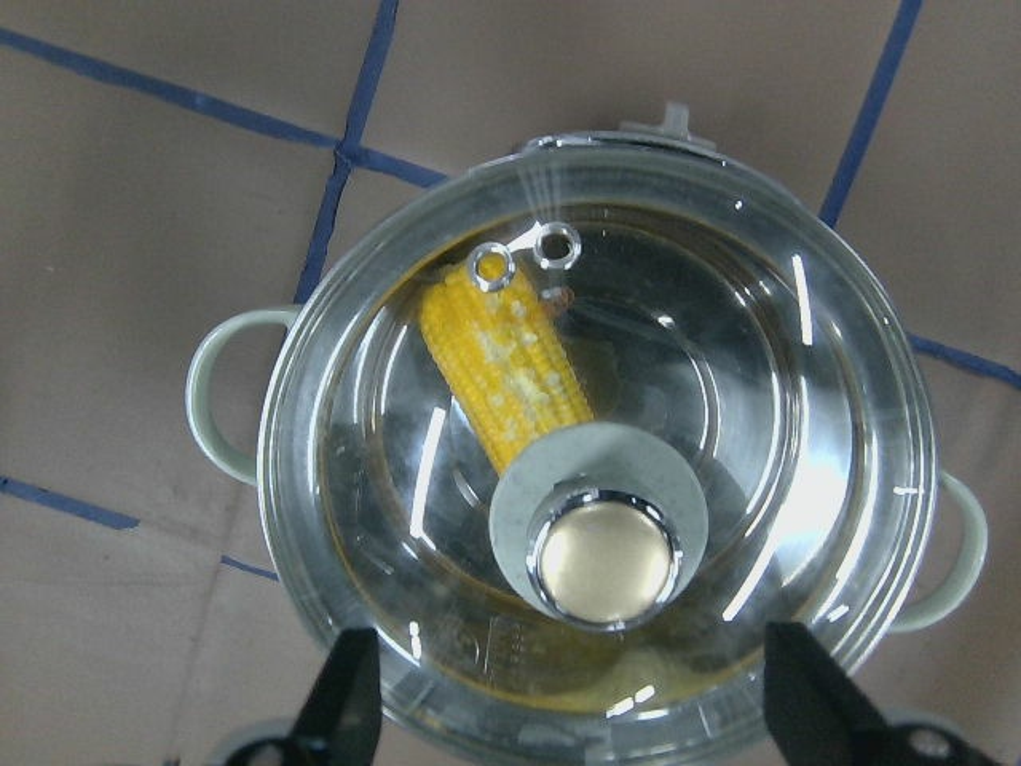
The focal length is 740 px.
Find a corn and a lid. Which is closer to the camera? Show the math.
Corn: pixel (495, 343), depth ≈ 29.2 cm
Lid: pixel (597, 423), depth ≈ 22.7 cm
Depths: 22.7 < 29.2
Closer to the camera: lid
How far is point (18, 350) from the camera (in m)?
0.40
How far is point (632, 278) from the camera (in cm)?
34.2
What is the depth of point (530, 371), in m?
0.29
